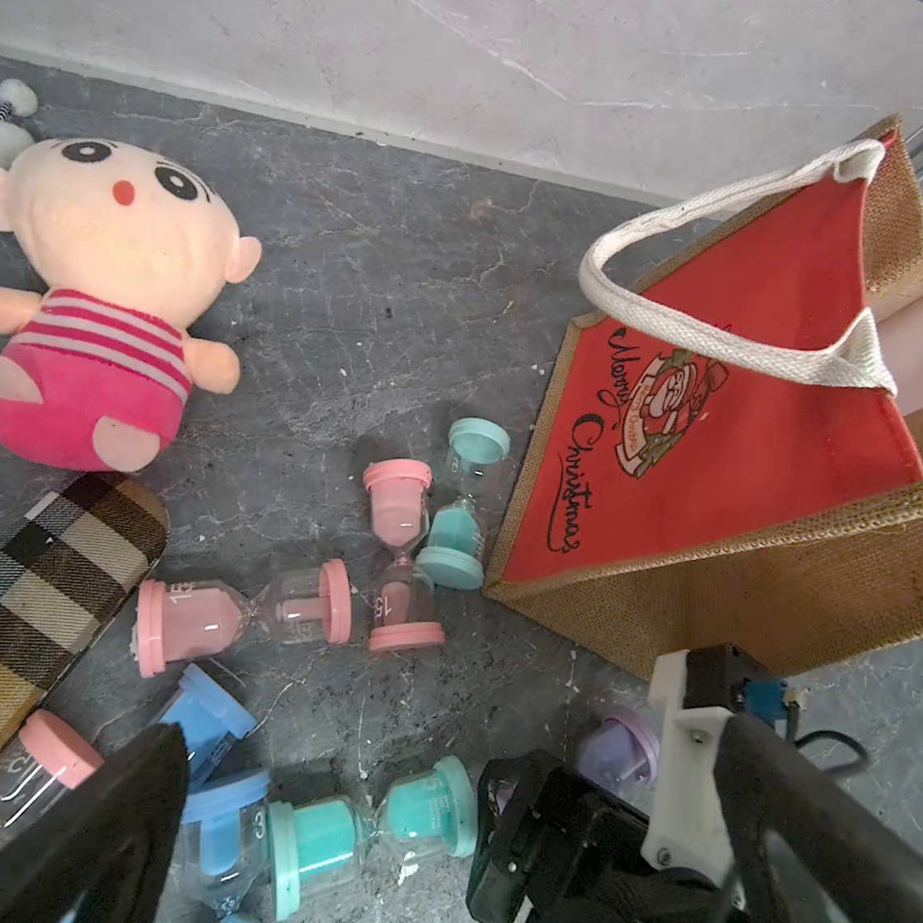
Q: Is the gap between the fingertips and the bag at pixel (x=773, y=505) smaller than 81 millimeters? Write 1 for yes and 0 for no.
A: 0
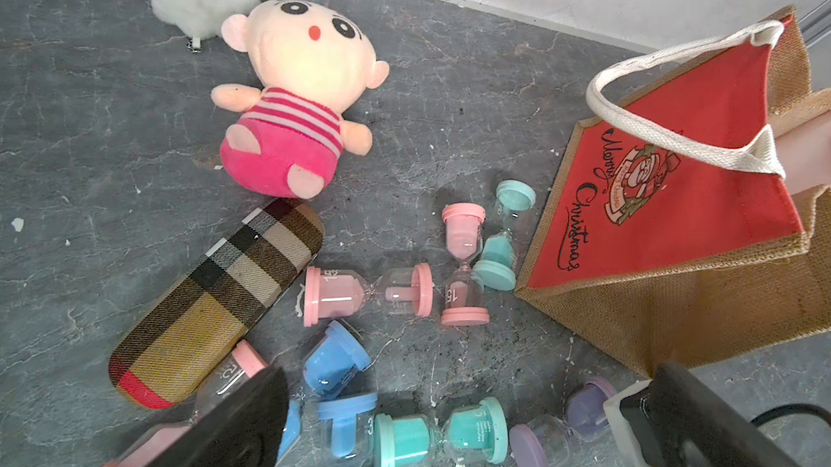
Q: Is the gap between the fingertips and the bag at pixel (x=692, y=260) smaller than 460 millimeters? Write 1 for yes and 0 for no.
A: 1
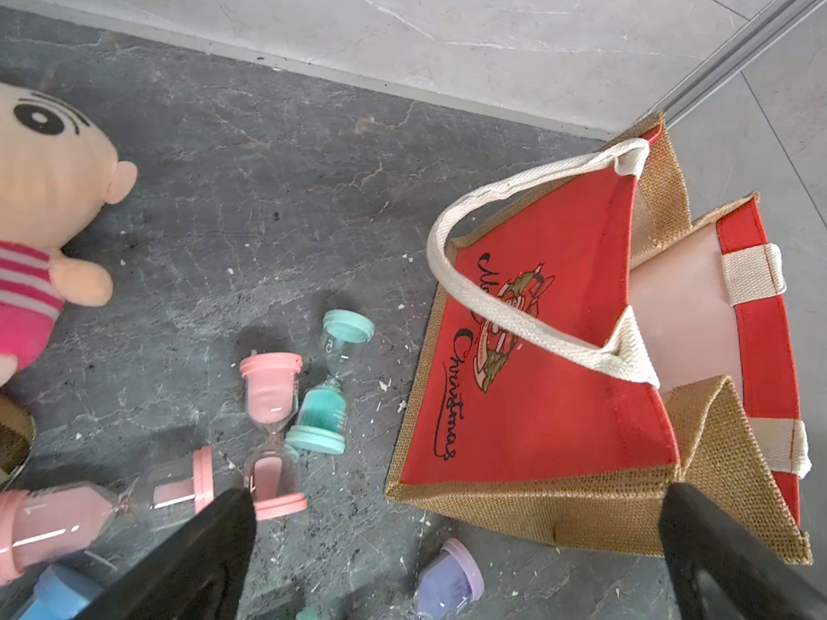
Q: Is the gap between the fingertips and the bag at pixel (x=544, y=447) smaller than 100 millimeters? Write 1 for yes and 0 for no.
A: 0
